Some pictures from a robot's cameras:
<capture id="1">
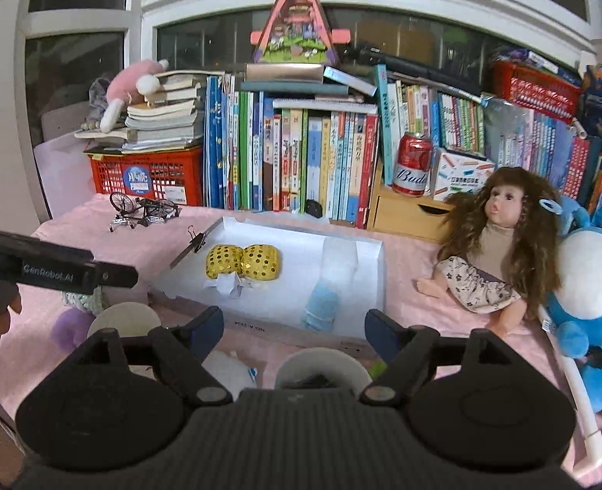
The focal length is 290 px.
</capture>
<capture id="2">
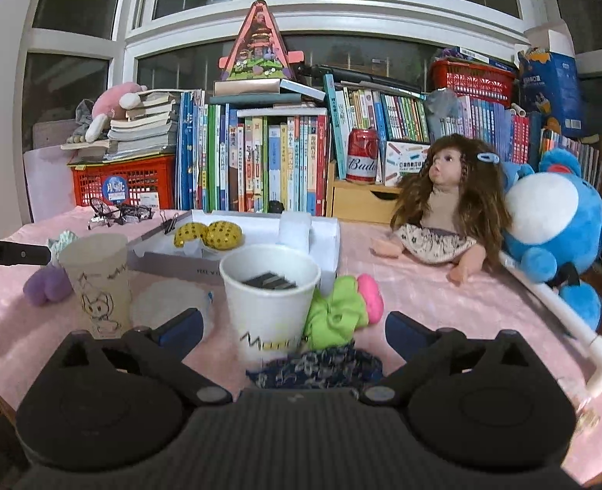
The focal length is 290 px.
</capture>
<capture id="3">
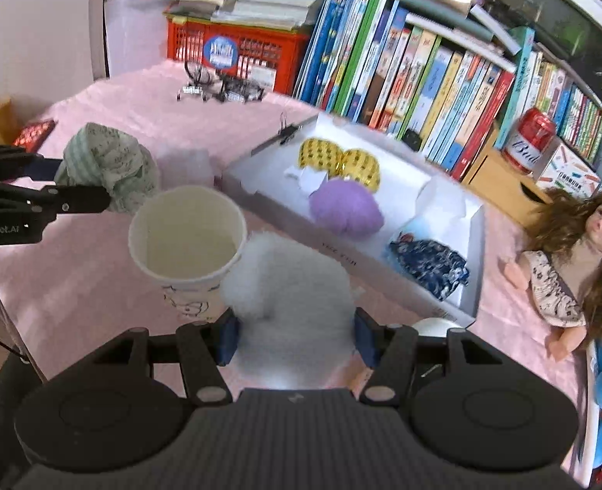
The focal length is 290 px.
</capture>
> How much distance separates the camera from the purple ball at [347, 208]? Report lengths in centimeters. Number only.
29.1
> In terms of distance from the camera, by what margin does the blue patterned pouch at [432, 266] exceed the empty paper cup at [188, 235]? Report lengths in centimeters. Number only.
5.8
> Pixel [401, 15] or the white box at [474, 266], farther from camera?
pixel [401, 15]
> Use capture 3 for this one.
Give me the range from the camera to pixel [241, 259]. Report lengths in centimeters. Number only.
13.6
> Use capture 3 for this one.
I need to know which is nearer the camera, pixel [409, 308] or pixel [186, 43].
pixel [409, 308]
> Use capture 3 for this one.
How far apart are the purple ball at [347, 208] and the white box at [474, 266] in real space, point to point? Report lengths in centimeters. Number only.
17.1
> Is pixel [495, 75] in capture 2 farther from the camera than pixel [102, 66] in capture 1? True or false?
False
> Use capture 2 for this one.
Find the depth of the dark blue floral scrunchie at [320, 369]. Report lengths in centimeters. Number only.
19.1
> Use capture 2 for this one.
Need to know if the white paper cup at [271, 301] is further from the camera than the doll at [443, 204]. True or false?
False
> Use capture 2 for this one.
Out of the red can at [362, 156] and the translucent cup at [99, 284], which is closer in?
translucent cup
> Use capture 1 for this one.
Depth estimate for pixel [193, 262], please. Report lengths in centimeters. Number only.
43.0
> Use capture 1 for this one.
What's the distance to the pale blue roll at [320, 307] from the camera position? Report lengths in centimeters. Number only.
35.3
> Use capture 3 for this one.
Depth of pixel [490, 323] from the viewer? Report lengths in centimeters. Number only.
27.5
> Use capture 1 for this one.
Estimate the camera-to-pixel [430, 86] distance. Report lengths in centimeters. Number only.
45.8
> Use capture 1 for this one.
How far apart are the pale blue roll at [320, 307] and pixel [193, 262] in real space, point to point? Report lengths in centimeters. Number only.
21.3
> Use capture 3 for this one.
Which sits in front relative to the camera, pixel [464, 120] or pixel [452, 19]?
pixel [452, 19]
